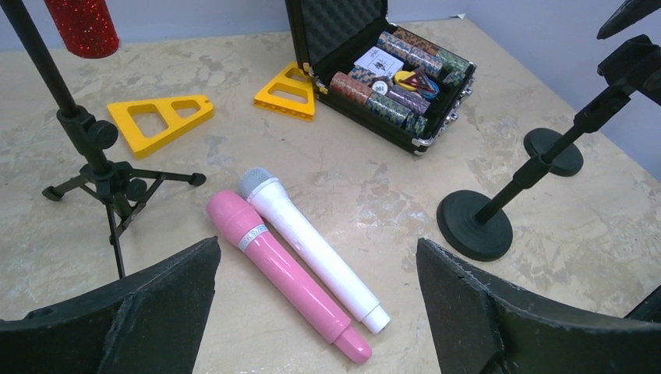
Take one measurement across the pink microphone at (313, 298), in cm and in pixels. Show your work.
Physical span ≈ 23.2 cm
Endpoints: (214, 197), (370, 356)
Apparent span = sqrt((370 - 214)^2 + (356 - 197)^2) = 223 px
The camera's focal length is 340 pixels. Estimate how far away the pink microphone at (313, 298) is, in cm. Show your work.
Depth = focal length * physical span / apparent span = 340 * 23.2 / 223 = 35.4 cm
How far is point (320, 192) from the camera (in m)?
0.455
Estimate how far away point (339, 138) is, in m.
0.522
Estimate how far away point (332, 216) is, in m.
0.435
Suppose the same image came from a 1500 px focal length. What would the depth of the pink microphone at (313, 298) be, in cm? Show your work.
Depth = focal length * physical span / apparent span = 1500 * 23.2 / 223 = 156.1 cm
